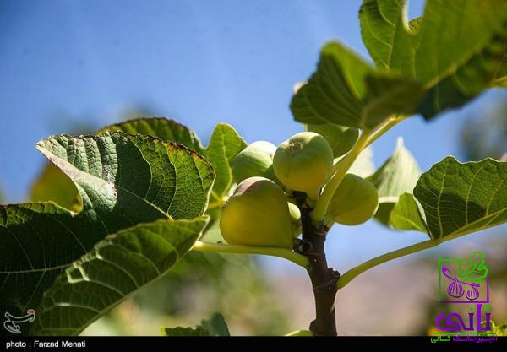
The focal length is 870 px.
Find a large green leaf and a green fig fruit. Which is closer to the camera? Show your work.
Large green leaf: pixel (113, 273), depth ~ 46.5 cm
Green fig fruit: pixel (257, 215), depth ~ 51.4 cm
Comparison: 46.5 < 51.4
Closer: large green leaf
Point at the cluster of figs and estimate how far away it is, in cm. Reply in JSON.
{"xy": [277, 187], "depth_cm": 52.5}
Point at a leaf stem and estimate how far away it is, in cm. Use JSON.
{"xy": [253, 251], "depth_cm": 51.7}
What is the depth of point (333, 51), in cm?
41.0
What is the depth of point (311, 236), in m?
0.531
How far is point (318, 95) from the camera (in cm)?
45.7
